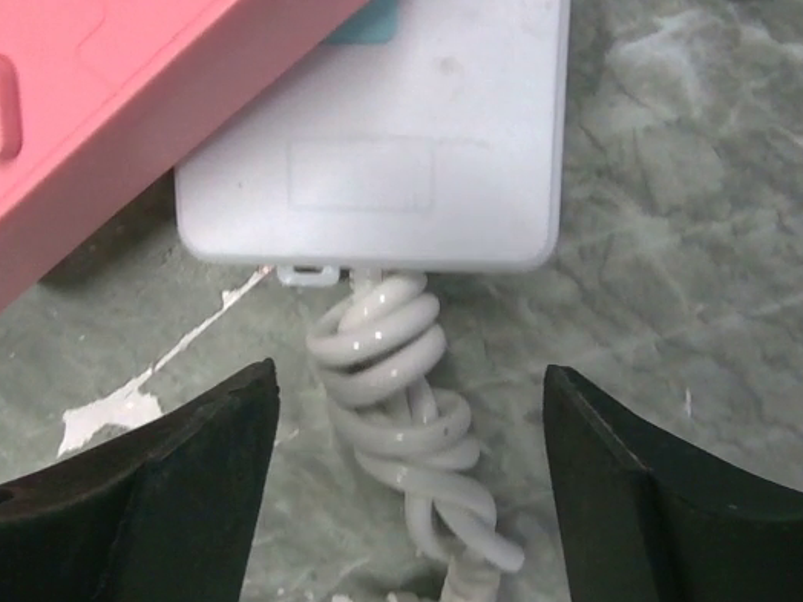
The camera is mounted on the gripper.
finger-to-socket gap (centimetres):
8.9
